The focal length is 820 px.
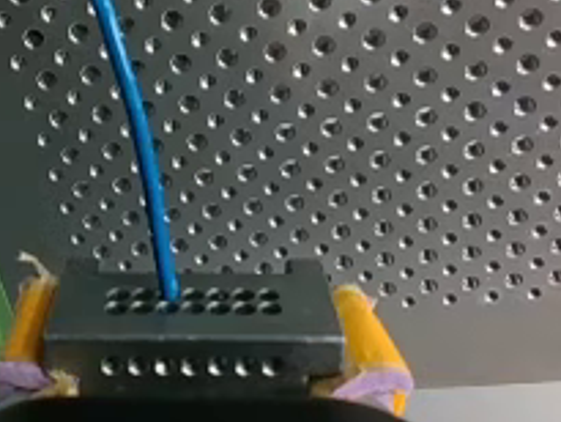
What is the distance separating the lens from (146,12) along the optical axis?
12.91 inches

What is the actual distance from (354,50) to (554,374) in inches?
8.89

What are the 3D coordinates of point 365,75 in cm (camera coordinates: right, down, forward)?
(3.5, -5.7, 34.9)

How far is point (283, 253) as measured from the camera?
1.358 feet

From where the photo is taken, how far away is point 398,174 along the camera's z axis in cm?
38.5

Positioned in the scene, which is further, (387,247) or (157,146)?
(387,247)

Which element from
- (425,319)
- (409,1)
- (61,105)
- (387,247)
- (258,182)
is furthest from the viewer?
(425,319)

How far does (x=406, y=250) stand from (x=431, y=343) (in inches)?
2.66

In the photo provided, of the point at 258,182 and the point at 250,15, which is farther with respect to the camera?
the point at 258,182

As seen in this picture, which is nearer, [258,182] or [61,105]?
[61,105]

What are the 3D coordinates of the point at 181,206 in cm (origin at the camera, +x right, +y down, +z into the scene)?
(-4.7, -0.2, 39.2)

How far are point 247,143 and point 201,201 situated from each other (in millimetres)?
39

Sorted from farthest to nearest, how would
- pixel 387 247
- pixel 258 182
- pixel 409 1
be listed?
pixel 387 247 → pixel 258 182 → pixel 409 1

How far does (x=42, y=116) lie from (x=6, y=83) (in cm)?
2.1

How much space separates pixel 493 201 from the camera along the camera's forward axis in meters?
0.39

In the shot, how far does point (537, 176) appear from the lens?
38.3cm

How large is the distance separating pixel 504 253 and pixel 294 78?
140mm

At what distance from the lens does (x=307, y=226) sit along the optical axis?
0.40 m

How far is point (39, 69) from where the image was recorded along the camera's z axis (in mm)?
342

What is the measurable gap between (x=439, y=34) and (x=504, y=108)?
0.153ft

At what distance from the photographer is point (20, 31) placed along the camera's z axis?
0.33 m

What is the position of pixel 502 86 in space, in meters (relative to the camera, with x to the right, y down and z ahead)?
(0.092, -0.052, 0.358)

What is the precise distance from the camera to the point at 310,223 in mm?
399
